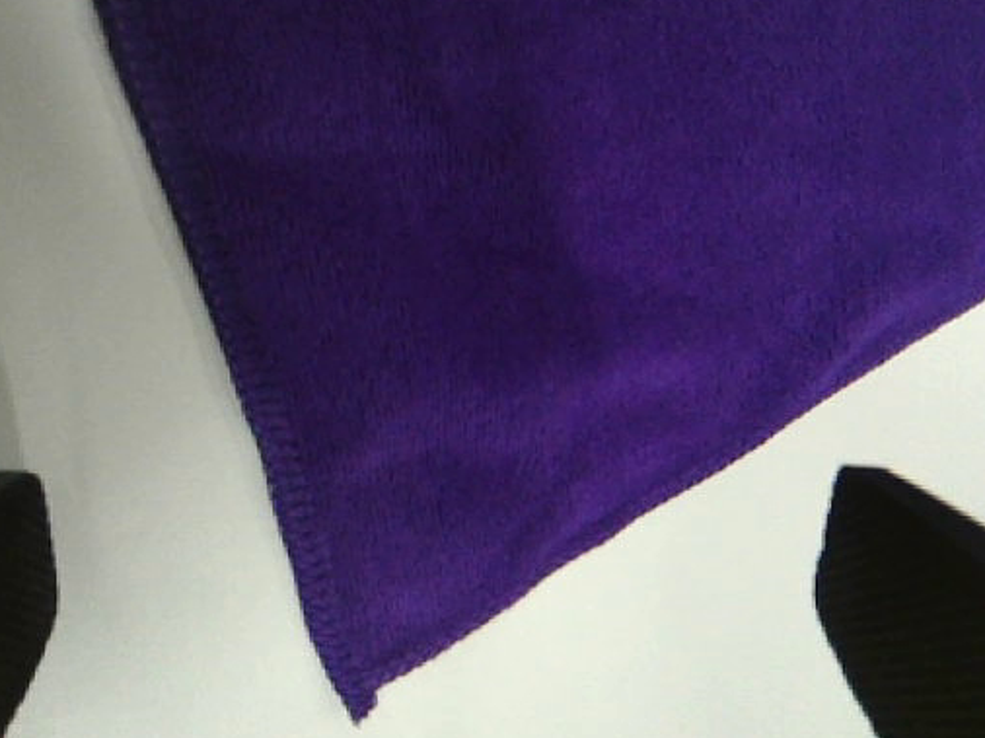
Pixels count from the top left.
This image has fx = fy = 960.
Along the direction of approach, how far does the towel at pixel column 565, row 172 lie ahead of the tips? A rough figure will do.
Around 3 in.

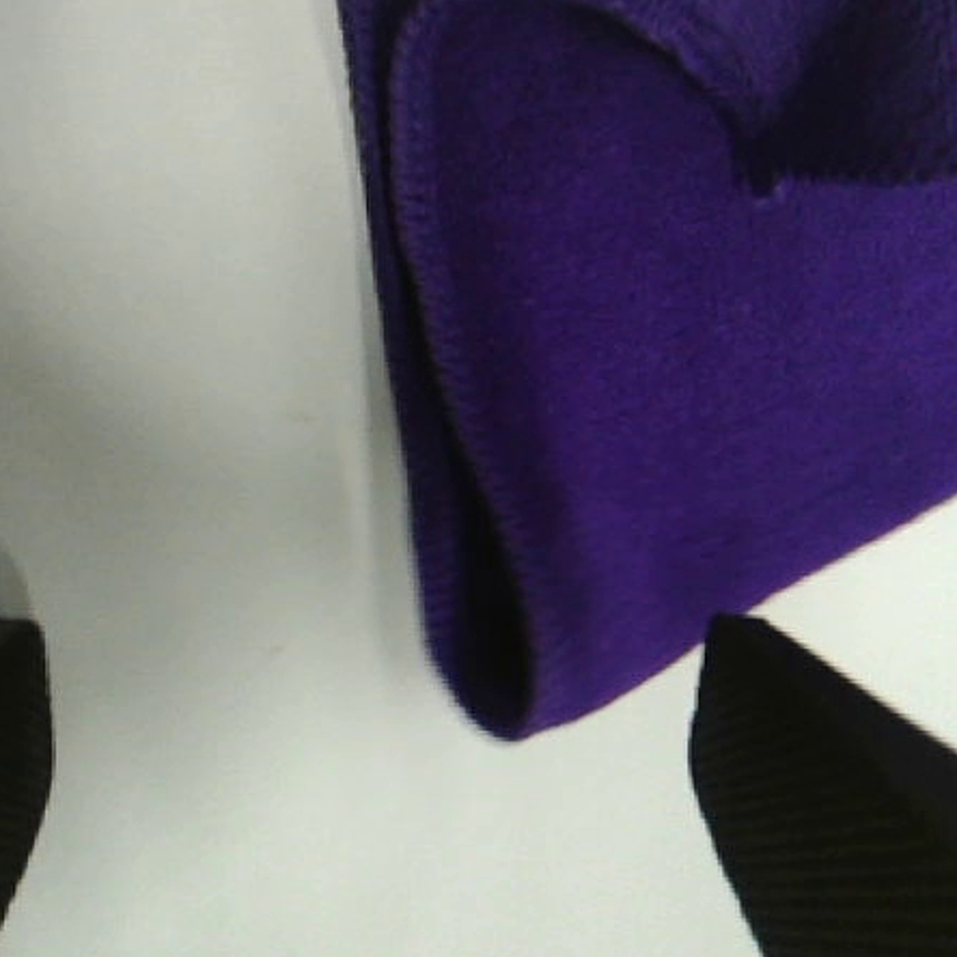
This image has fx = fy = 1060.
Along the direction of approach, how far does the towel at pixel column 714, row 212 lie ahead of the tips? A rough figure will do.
Around 3 in.

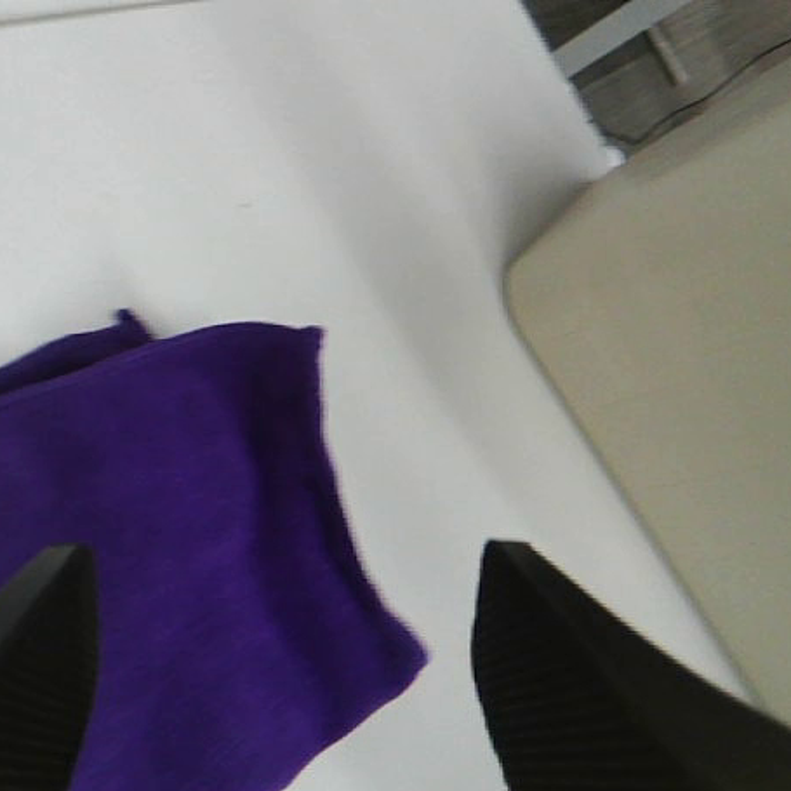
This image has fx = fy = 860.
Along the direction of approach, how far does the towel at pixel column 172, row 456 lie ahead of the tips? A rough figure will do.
Around 6 in.

